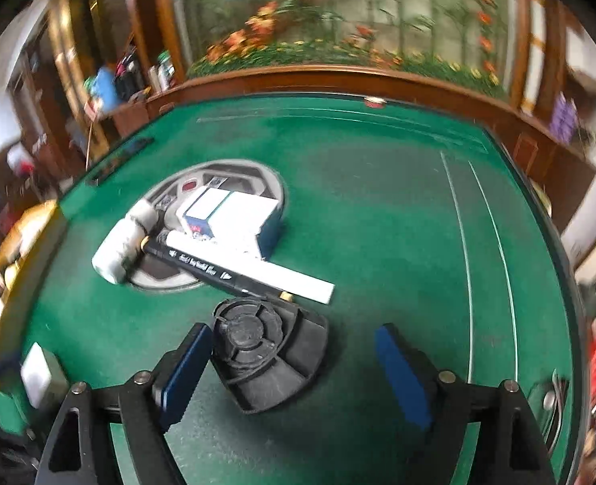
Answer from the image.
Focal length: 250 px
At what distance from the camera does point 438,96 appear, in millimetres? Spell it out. eight hundred twenty-four millimetres
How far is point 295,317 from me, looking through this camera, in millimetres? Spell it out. one hundred twenty-nine millimetres
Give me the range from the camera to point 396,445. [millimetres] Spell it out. ninety-three millimetres
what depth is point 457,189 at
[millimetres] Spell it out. two hundred thirty-seven millimetres
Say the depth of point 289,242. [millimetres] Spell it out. one hundred ninety-eight millimetres
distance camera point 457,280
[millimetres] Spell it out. one hundred sixty-two millimetres
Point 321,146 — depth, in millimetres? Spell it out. three hundred six millimetres
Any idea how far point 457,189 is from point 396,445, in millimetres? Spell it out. two hundred sixty millimetres
